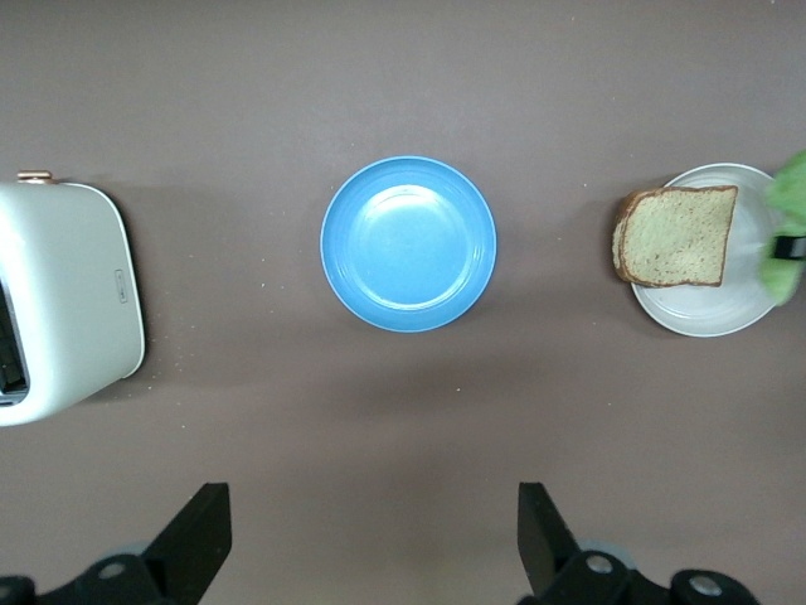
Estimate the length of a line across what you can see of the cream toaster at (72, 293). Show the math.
Actual size ≈ 23.2 cm
Opposite edges: (72, 183), (72, 403)
Size in the image = 403 − 183 = 220 px
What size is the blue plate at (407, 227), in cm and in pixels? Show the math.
Actual size ≈ 19.9 cm
Opposite edges: (408, 156), (408, 332)
Size in the image = 332 − 156 = 176 px
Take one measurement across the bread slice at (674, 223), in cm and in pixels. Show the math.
Actual size ≈ 10.8 cm
Opposite edges: (674, 188), (676, 284)
Size in the image = √((676 − 674)² + (284 − 188)²) = 96 px
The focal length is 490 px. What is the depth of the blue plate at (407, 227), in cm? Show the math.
Depth = focal length × actual size / size in the image = 490 × 19.9 / 176 = 55.4 cm
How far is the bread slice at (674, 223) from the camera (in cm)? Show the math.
Depth = focal length × actual size / size in the image = 490 × 10.8 / 96 = 55.1 cm
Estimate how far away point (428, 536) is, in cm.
65.2
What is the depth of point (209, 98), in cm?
54.5
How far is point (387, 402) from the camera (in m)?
0.615
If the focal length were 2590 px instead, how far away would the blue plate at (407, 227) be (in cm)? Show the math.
Depth = focal length × actual size / size in the image = 2590 × 19.9 / 176 = 292.8 cm
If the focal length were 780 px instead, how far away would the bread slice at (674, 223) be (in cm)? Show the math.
Depth = focal length × actual size / size in the image = 780 × 10.8 / 96 = 87.8 cm
